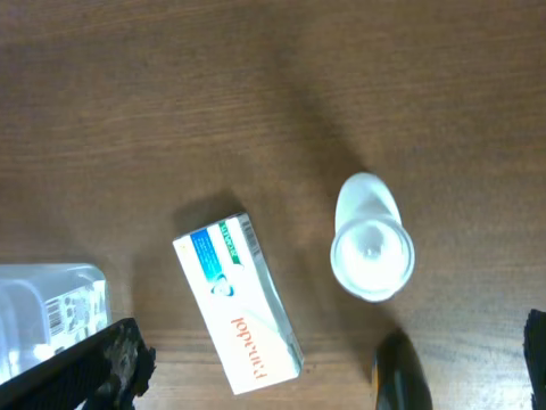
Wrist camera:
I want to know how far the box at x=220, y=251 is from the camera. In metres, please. Roughly 0.257 m from the viewpoint.
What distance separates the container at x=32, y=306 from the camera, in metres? Around 0.223 m.
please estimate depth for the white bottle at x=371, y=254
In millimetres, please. Roughly 144 mm from the viewpoint.
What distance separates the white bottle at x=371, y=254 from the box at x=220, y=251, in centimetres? Roughly 14.4 cm.
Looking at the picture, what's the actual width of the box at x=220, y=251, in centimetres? I'd say 5.5 cm.
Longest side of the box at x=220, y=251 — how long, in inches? 4.7 in, roughly.
